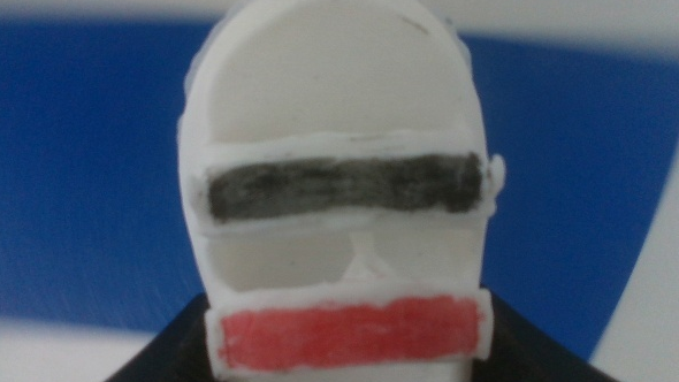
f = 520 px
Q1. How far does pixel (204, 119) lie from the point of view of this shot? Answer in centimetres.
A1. ~9 centimetres.

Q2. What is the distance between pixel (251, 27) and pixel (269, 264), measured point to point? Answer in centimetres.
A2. ~4 centimetres.

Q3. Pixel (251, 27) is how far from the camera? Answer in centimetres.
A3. ~8 centimetres.

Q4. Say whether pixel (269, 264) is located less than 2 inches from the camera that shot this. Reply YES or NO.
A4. NO.

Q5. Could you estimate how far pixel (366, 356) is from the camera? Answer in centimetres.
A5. ~8 centimetres.

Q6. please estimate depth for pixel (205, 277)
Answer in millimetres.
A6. ~95 millimetres.

